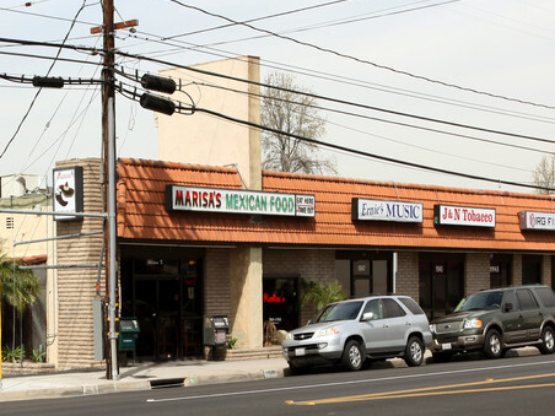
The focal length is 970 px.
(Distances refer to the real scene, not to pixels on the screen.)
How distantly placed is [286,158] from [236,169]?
2745 centimetres

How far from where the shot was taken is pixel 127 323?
23502 millimetres

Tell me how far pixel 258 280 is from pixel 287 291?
2.42 meters

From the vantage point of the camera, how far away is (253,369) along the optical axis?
77.7 feet

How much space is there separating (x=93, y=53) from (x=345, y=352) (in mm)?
9025

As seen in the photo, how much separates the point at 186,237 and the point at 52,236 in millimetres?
3465

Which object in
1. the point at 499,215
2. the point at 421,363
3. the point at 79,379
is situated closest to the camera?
the point at 79,379

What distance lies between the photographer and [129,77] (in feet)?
73.2

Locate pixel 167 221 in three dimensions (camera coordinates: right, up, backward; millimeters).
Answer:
(-2829, -349, -24988)

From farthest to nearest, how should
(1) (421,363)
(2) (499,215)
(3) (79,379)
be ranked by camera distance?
(2) (499,215) > (1) (421,363) > (3) (79,379)

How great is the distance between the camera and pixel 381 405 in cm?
1461

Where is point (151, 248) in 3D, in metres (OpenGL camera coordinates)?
(-3.37, -1.09, -25.96)

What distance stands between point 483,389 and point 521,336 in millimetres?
11573

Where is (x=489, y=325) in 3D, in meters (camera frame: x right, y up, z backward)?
(5.79, -3.23, -26.71)

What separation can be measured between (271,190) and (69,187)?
6.09m

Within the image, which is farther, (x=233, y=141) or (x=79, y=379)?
(x=233, y=141)

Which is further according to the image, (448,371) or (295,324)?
(295,324)

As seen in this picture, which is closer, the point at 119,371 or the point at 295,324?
the point at 119,371

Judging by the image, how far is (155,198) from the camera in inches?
975

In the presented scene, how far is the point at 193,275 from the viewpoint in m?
27.1

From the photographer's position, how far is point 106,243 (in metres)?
22.0

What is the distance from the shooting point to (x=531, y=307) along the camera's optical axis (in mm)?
28313

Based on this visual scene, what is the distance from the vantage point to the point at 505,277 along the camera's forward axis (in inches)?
1480
